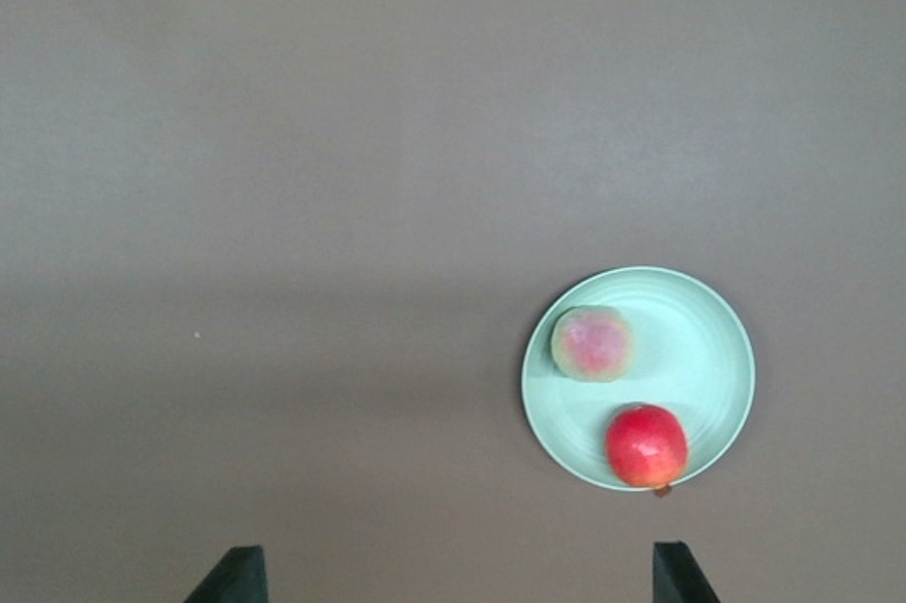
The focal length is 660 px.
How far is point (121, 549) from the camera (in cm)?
71.4
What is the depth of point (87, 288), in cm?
67.0
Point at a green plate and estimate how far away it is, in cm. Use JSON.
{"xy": [693, 368], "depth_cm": 65.0}
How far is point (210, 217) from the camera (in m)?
0.654
